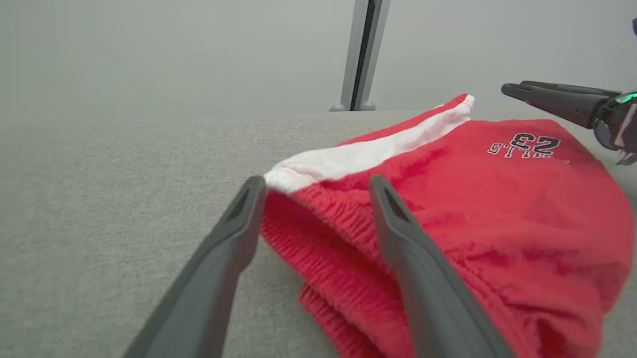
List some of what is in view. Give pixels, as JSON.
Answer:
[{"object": "garment", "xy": [502, 195]}]

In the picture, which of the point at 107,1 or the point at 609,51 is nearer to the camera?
the point at 107,1

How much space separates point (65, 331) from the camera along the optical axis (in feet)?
0.389

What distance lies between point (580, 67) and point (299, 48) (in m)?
0.855

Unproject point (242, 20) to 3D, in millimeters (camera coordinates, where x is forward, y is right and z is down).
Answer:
(541, -150, -312)

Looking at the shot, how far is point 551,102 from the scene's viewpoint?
0.234m

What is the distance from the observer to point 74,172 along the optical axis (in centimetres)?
21.0

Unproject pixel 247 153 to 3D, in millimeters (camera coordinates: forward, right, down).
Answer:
(248, -63, -23)

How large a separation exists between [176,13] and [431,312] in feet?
2.081

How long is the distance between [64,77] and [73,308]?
2.019ft

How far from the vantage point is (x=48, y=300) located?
0.422 feet

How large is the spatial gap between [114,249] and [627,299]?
0.306 m

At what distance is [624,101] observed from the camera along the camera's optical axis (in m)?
0.193

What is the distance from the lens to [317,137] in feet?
0.928

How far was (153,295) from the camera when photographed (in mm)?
135

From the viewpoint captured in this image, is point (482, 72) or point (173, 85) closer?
point (173, 85)

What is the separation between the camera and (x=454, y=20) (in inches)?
24.73
